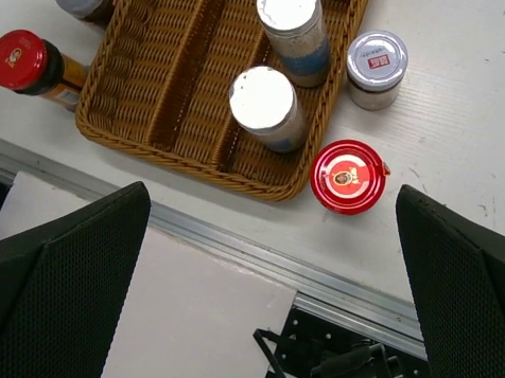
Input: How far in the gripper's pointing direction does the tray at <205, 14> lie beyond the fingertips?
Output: ~0.370 m.
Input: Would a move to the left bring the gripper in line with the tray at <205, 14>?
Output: Yes.
